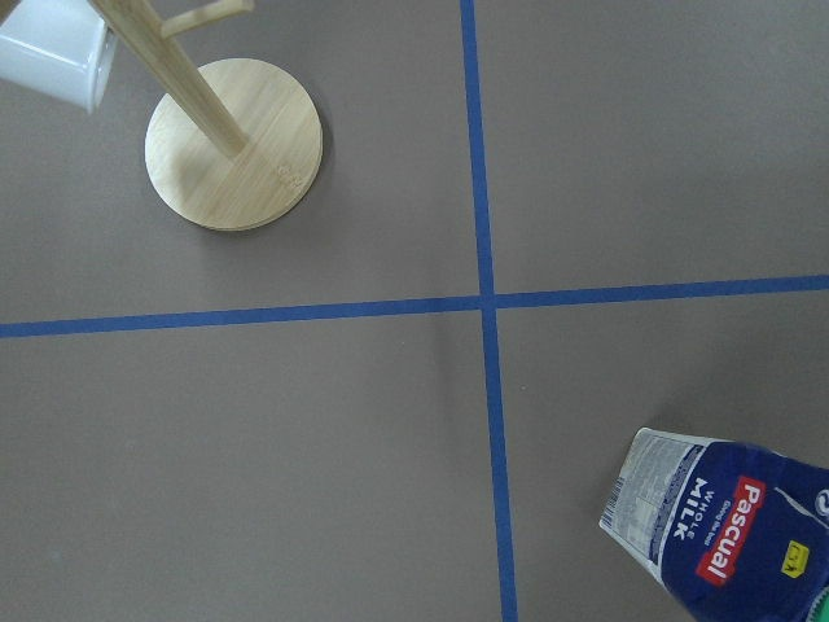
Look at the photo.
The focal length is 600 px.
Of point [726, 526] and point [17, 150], point [726, 526] is higher.
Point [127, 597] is 0 mm above the table.
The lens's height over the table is 409 mm.
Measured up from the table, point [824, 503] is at 187 mm.
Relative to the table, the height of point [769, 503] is 156 mm.
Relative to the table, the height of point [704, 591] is 142 mm.
